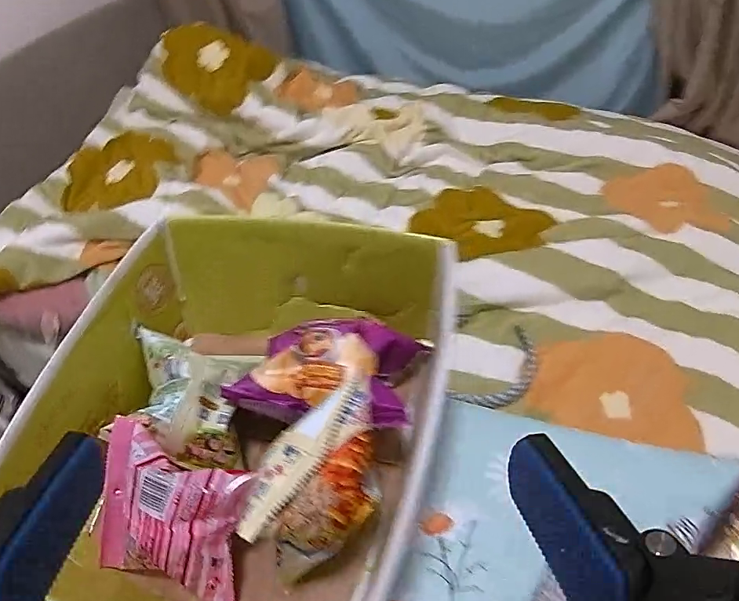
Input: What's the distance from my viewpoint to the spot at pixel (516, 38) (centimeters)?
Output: 127.4
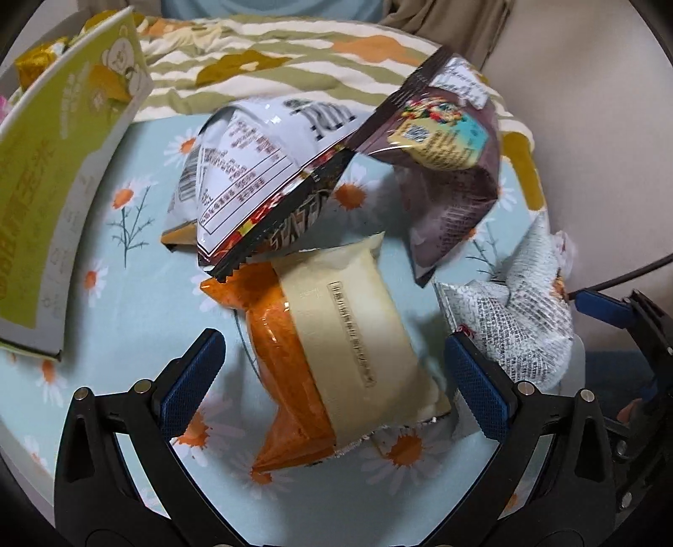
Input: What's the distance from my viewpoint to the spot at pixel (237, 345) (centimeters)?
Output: 13.9
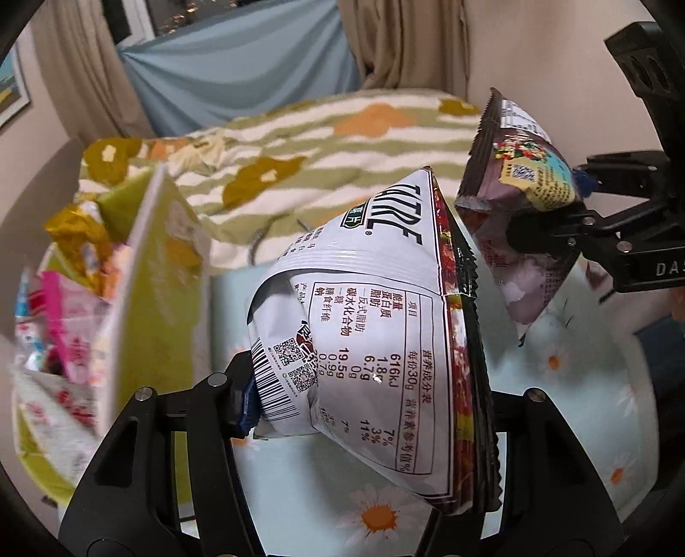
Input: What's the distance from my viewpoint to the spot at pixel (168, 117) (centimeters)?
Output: 109.2
